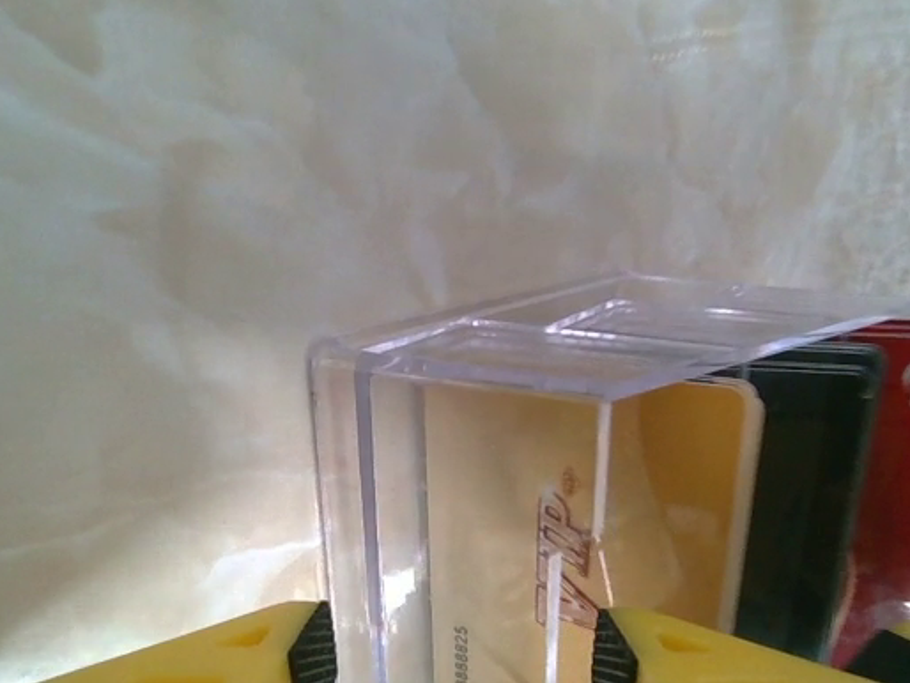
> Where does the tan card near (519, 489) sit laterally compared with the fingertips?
1.0 centimetres to the right
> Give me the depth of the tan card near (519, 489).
12.3 centimetres
